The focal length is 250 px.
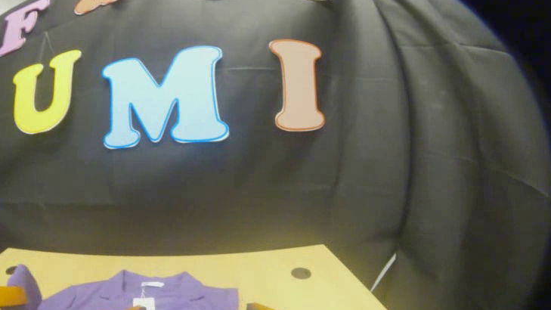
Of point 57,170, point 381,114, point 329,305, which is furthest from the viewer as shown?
point 381,114

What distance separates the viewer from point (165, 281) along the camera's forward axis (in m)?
0.423

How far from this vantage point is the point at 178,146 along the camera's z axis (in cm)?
58.8

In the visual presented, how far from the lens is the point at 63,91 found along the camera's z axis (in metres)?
0.482

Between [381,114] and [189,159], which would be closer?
[189,159]

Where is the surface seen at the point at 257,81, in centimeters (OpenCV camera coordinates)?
(-3.6, -22.6, 63.4)

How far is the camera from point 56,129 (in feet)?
1.582

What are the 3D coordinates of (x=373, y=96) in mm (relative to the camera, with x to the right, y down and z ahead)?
(318, -213, 697)

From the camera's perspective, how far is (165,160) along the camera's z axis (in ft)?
1.905

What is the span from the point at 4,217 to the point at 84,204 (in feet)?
1.284

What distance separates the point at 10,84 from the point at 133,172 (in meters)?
0.615

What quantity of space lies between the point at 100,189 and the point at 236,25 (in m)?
0.665

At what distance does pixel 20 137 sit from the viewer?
1.430 ft

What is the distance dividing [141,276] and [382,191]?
0.727 meters

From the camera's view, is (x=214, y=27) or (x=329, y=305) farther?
(x=214, y=27)

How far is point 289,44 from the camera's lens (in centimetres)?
65.0

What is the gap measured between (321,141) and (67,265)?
820 millimetres

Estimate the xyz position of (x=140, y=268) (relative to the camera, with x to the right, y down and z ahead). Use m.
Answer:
(-0.323, 0.319, 0.468)

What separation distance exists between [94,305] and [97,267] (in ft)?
0.614

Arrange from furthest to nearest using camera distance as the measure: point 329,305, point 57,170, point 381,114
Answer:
point 381,114 > point 57,170 > point 329,305

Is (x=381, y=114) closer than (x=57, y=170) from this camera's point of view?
No

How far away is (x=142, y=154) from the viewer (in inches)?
22.15

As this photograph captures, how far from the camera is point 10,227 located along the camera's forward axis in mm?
416
